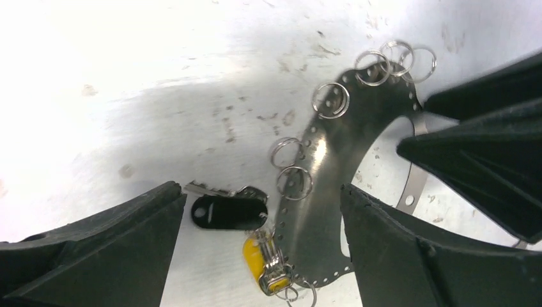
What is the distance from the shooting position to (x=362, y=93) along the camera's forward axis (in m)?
0.188

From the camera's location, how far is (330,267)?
212mm

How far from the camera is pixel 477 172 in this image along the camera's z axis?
14.7 cm

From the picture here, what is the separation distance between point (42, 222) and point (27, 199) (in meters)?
0.014

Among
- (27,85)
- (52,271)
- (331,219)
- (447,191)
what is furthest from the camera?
(447,191)

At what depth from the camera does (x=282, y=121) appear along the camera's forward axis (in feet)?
0.574

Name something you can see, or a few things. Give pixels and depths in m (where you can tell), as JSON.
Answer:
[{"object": "yellow-headed key", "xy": [255, 256], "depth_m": 0.189}, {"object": "keyring", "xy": [311, 181]}, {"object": "black-headed key", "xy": [231, 213], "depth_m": 0.173}]

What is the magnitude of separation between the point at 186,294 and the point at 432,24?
25.0 centimetres

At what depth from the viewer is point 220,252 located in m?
0.181

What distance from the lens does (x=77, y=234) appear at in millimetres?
77

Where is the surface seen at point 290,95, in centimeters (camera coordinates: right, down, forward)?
(1.3, -3.8, 17.3)

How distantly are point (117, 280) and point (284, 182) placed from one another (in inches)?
4.55

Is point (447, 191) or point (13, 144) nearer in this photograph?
point (13, 144)

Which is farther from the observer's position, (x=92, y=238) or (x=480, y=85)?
(x=480, y=85)

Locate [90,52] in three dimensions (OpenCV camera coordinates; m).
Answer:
(-0.089, -0.052, 0.137)

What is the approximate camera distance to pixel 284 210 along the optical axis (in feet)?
0.621

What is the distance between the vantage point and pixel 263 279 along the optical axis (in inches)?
7.63

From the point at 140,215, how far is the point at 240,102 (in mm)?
88
